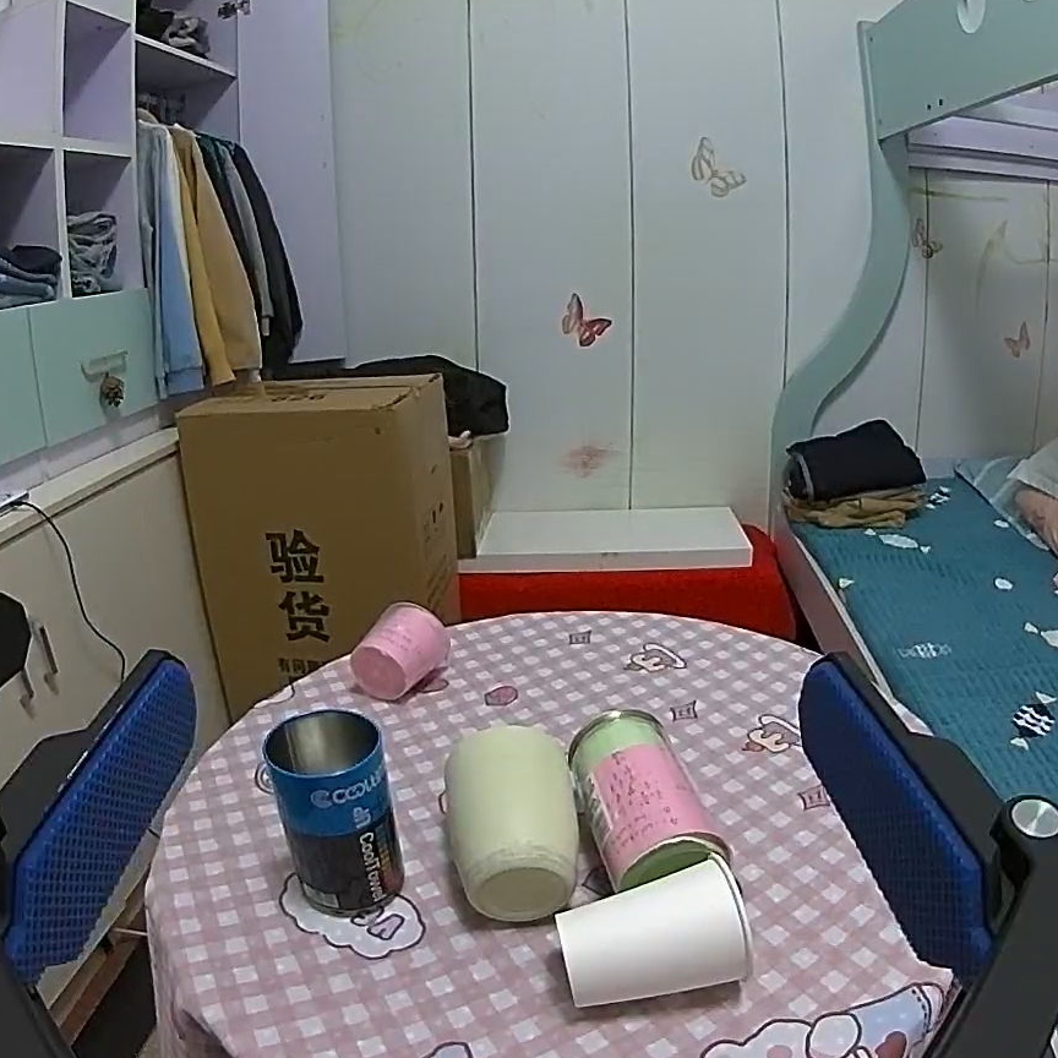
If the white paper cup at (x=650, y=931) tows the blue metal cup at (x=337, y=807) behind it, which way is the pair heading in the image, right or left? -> right
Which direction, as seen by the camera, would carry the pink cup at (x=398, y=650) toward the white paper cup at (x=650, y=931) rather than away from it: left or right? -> right
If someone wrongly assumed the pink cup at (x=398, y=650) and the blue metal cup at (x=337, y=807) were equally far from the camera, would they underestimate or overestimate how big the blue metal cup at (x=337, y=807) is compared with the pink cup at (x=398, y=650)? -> overestimate
